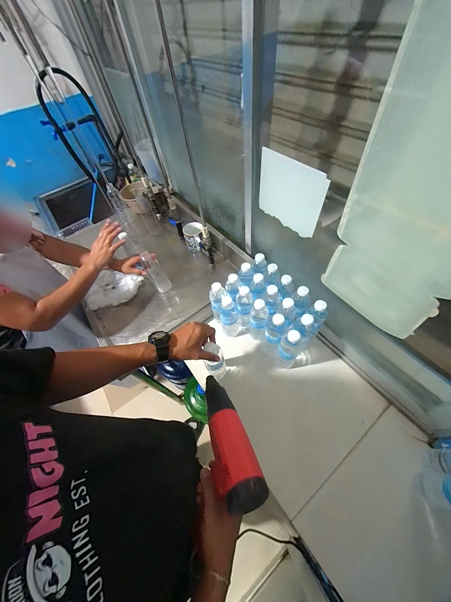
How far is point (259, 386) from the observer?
2.250ft

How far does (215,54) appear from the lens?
0.711 m

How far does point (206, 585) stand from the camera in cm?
31.0

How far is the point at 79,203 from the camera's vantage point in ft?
4.702

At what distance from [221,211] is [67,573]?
0.968 m

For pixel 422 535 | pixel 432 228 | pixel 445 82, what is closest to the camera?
pixel 445 82

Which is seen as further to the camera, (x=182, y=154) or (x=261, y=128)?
(x=182, y=154)

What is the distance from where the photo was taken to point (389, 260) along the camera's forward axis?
427mm

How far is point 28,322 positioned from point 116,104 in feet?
5.064

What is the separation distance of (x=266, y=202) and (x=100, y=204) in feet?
3.538

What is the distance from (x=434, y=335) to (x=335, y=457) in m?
0.495

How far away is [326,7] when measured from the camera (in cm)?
43.4

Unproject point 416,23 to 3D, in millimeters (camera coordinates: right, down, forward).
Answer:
(223, -324, 250)

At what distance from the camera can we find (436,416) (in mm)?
524

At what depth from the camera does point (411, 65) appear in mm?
271

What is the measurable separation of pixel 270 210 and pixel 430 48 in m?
0.386

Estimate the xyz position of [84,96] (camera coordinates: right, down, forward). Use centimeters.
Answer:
(-65.7, -95.0, 99.9)

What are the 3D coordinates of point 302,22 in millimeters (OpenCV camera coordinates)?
(159, -571, 440)

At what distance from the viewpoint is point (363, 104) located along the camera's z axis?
53.3 centimetres

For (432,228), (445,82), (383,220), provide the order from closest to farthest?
(445,82), (432,228), (383,220)

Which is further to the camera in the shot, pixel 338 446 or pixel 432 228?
pixel 338 446

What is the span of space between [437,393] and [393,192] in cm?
62.4

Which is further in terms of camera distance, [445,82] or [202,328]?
[202,328]
